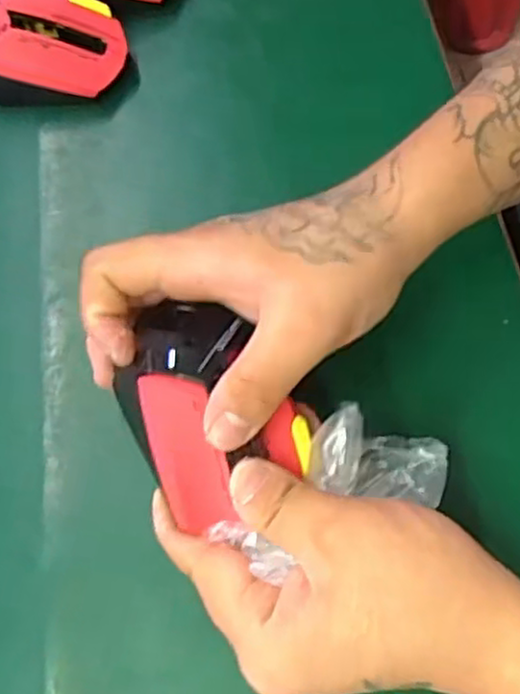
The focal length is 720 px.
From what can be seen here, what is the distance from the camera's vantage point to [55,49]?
412 mm

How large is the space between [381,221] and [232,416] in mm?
97

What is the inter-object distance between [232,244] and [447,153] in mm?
98

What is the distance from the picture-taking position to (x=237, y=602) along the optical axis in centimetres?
26.6

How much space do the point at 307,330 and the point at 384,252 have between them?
4.6 centimetres

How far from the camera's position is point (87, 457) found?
0.352 m

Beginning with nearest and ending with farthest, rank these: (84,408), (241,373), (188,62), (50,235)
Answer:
(241,373)
(84,408)
(50,235)
(188,62)

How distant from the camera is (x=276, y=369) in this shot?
0.275 meters

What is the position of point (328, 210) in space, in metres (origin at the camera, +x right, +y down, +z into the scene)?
(0.028, -0.055, 0.289)

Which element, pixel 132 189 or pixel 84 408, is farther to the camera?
pixel 132 189

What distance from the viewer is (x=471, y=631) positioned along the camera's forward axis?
9.56 inches

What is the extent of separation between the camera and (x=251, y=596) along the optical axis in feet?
0.872

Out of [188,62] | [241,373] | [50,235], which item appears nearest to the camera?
[241,373]

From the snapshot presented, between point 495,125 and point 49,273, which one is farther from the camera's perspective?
point 49,273

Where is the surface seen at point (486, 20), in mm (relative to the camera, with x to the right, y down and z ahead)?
(409, -589, 1254)

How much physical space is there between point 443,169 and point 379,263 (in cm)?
5.0

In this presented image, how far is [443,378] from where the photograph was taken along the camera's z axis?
1.283 feet

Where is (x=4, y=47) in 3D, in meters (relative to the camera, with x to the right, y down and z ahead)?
(-0.142, -0.168, 0.408)

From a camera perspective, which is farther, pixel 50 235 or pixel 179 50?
pixel 179 50

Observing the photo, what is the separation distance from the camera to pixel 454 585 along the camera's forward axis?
246 millimetres

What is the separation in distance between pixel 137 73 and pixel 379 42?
0.490ft

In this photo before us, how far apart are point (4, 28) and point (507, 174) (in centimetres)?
29.4

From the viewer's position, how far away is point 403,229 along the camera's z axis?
11.24 inches
